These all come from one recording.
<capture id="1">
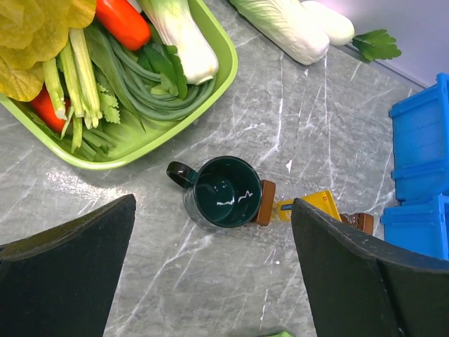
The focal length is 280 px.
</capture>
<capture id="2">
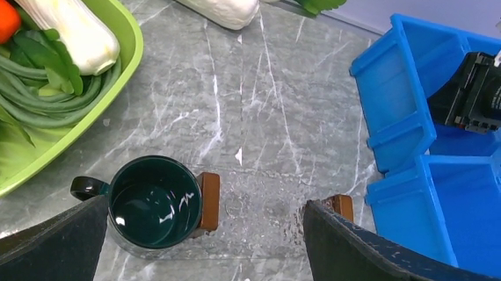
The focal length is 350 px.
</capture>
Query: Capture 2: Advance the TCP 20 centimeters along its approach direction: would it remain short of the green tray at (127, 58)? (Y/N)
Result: Y
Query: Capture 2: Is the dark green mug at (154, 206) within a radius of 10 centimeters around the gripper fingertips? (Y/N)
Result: N
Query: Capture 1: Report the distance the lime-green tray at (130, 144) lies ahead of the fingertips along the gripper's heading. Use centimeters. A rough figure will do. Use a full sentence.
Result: The remaining forward travel before the fingers are even with the lime-green tray at (130, 144) is 19 centimeters.
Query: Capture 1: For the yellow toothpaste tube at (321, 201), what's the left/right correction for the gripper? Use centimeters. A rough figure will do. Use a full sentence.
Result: Laterally, the yellow toothpaste tube at (321, 201) lies away from the gripper tips by 11 centimeters right.
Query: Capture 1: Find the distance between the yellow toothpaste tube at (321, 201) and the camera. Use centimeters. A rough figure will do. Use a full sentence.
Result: The yellow toothpaste tube at (321, 201) is at a depth of 30 centimeters.
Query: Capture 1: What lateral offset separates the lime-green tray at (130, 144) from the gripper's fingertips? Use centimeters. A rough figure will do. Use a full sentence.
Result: Taken left-right from the claw, the lime-green tray at (130, 144) is located 13 centimeters left.
